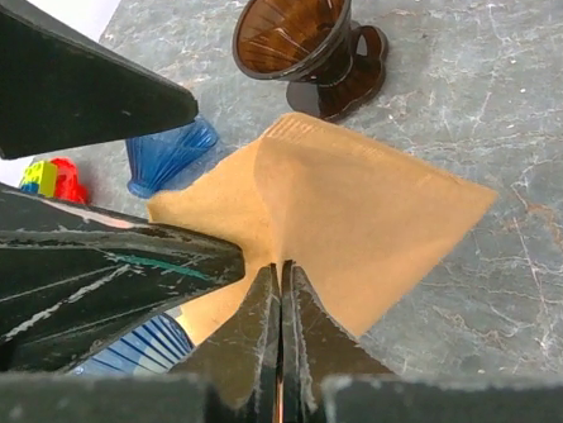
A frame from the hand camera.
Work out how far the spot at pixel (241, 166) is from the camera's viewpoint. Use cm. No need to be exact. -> 14 centimeters
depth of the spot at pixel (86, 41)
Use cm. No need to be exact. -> 19 centimeters
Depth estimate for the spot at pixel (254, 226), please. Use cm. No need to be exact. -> 15 centimeters
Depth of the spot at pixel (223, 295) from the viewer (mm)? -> 171 millimeters
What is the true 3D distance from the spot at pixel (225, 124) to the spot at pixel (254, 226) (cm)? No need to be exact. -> 39 centimeters
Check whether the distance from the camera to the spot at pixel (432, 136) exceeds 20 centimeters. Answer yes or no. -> Yes
